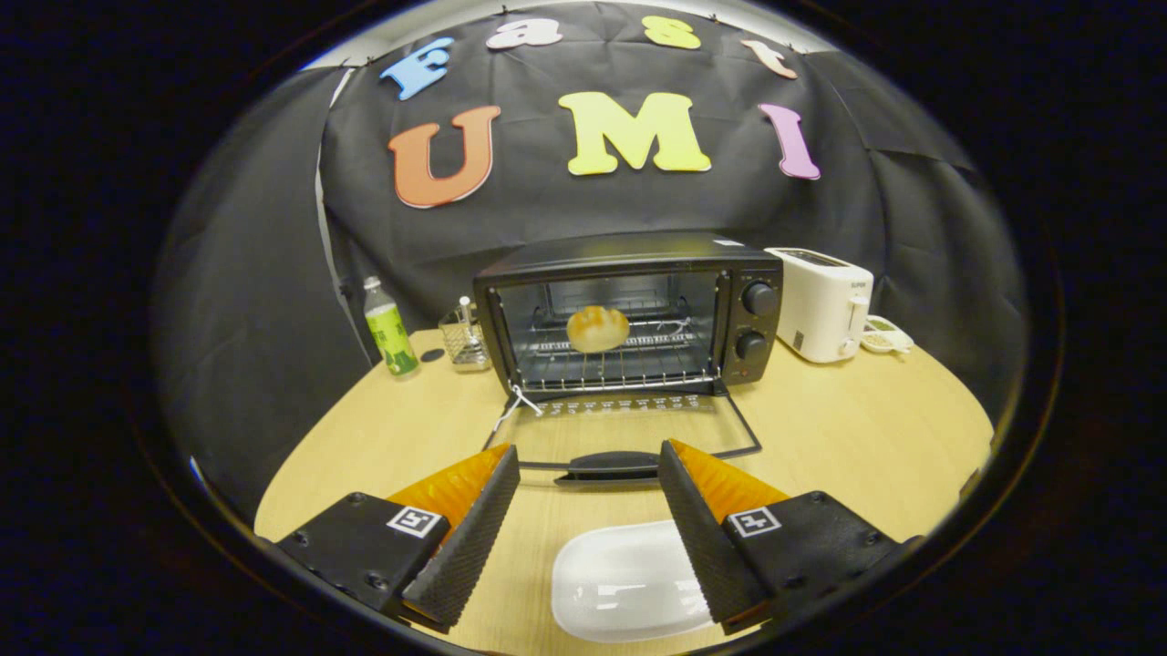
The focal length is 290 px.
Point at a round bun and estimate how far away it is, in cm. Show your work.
Location: (597, 328)
Edge pixels: (567, 333), (628, 323)
Span in pixels = sqrt((628 - 567)^2 + (333 - 323)^2) = 62 px
True span ≈ 7.5 cm
Depth = focal length * true span / span in pixels = 290 * 7.5 / 62 = 35.1 cm
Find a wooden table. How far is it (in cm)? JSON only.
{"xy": [821, 428], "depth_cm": 25.1}
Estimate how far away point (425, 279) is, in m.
0.629
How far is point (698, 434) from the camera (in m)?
0.293
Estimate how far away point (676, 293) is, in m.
0.483
